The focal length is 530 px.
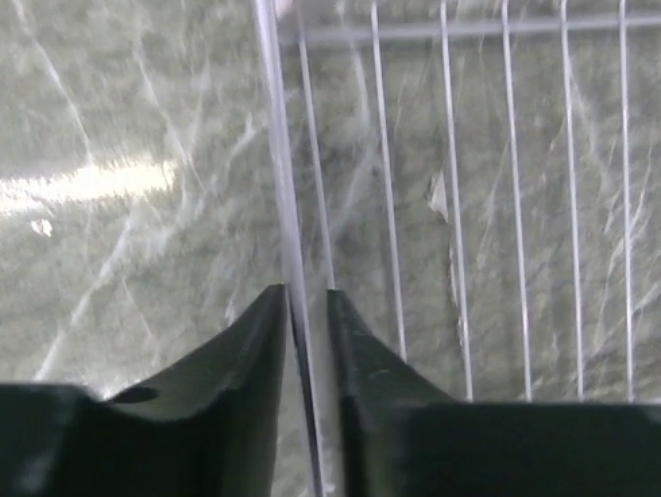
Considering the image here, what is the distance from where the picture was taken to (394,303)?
255mm

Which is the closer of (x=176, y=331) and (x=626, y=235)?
(x=176, y=331)

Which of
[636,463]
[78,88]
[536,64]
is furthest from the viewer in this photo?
[536,64]

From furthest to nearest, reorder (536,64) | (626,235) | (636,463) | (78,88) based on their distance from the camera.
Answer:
(626,235), (536,64), (78,88), (636,463)

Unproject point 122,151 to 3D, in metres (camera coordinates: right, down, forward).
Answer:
(-0.088, -0.041, 0.221)

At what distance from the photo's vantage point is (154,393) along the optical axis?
7.6cm

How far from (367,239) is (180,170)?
0.296 feet

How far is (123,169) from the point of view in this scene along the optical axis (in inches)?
8.73

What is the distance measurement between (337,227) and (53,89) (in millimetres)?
133

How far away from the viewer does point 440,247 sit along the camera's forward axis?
0.844 ft

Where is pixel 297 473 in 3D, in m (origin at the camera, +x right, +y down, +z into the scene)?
(-0.016, 0.108, 0.255)

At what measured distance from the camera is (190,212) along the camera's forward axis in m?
0.230

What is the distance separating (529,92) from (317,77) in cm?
10.6

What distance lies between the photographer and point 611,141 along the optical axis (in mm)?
272

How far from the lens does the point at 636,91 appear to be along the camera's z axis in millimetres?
271

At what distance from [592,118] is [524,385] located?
0.142 metres

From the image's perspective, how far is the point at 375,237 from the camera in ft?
0.819

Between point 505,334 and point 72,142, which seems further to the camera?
point 505,334

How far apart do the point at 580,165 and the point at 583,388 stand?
119 millimetres

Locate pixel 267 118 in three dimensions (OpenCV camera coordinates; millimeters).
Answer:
(-28, -58, 232)

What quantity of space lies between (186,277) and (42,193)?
2.69 inches

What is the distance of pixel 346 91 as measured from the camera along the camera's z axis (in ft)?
0.782

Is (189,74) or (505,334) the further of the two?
(505,334)
